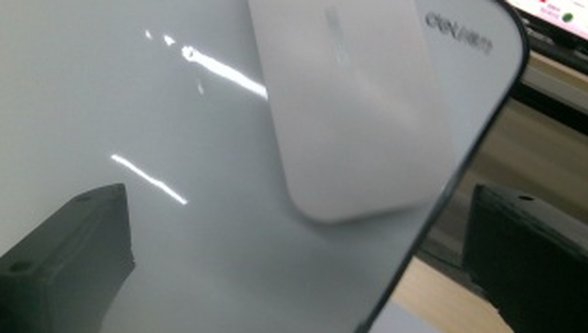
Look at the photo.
Say whether the spot at pixel (558,188) is located less than 200 cm from the camera that shot this.
=> Yep
For this image, determine the depth of the spot at pixel (366,257). Roughly is fine.
=> 17 cm or so.
What is the depth value of the spot at pixel (435,30)? Roughly is fine.
=> 18 cm, roughly.
For the spot at pixel (259,158) and the spot at pixel (547,92), whose distance to the camera is larger?
=> The spot at pixel (547,92) is more distant.
I want to know how far the spot at pixel (523,154) is from the spot at pixel (547,92). Roughly is fine.
=> They're about 23 cm apart.
